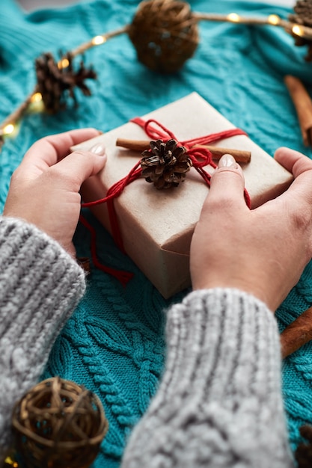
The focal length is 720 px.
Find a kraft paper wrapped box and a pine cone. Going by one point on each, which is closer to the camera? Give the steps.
Kraft paper wrapped box: pixel (178, 205), depth ≈ 49.6 cm
Pine cone: pixel (60, 81), depth ≈ 63.1 cm
Depths: 49.6 < 63.1
Closer to the camera: kraft paper wrapped box
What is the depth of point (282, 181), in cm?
51.2
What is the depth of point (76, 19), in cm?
72.2
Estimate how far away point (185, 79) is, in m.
0.671
